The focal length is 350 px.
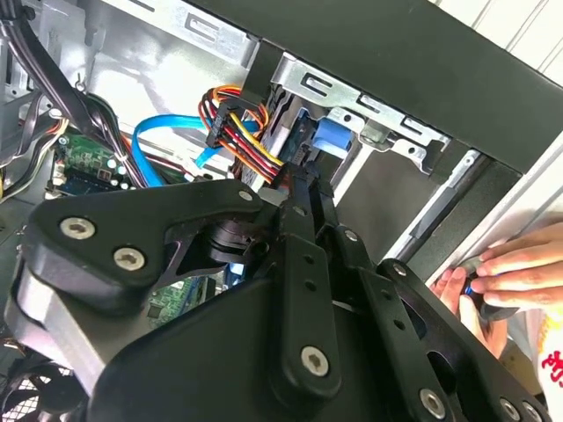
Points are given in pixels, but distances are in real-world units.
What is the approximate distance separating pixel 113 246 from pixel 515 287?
1.357 ft

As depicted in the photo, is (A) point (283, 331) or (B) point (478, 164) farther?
(B) point (478, 164)

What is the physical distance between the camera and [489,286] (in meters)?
0.38

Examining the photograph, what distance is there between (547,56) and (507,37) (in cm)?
4.4

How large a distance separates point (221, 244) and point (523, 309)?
388mm

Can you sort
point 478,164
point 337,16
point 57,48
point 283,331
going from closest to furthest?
1. point 283,331
2. point 337,16
3. point 478,164
4. point 57,48

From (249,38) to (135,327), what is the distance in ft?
0.34

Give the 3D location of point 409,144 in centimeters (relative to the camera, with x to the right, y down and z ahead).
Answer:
(6.0, -3.0, 16.2)

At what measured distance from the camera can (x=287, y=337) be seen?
0.07 m

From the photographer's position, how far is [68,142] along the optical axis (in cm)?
29.8

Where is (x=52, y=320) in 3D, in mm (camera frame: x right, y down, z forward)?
(-46, 22, 69)

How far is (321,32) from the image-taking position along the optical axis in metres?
0.12

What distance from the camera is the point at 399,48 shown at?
0.13 m

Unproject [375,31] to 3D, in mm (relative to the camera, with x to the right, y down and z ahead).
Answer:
(34, -64, 125)

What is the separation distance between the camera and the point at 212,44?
4.97 inches

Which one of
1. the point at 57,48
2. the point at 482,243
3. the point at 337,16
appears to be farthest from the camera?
the point at 482,243

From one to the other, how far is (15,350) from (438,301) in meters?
0.43

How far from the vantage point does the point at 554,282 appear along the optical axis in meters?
0.35

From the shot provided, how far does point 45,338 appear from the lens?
75mm

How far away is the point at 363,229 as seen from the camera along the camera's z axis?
257 mm

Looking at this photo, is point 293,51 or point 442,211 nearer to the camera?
point 293,51

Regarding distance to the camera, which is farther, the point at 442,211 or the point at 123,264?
the point at 442,211
